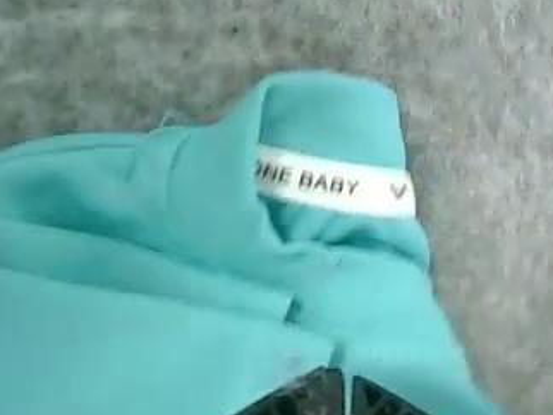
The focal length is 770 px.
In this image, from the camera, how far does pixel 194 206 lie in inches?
5.92

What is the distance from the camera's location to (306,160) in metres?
0.160

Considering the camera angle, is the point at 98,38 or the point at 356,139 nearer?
the point at 356,139

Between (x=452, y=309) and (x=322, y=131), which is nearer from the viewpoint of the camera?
(x=322, y=131)

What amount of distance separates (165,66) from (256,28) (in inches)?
0.90

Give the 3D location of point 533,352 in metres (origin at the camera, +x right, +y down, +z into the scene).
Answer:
(0.067, 0.038, 0.196)

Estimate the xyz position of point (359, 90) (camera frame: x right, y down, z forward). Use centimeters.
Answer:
(1.7, -2.5, 16.4)

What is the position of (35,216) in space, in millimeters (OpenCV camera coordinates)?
(-44, 2, 155)

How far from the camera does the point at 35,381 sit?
14.7cm

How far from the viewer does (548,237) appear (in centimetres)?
19.7

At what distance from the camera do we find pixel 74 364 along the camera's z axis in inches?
5.79

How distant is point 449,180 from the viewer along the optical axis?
0.635 feet

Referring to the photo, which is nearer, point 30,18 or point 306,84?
point 306,84

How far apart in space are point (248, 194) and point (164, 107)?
4.7 cm

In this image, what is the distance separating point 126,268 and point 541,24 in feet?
0.402

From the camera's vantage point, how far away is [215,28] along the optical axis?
0.187 m

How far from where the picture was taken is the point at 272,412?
0.118 metres

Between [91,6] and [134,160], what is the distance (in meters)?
0.048

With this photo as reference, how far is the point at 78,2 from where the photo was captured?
18.3cm

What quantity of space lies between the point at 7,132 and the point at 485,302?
4.67 inches

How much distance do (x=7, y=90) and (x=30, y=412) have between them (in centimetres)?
7.2
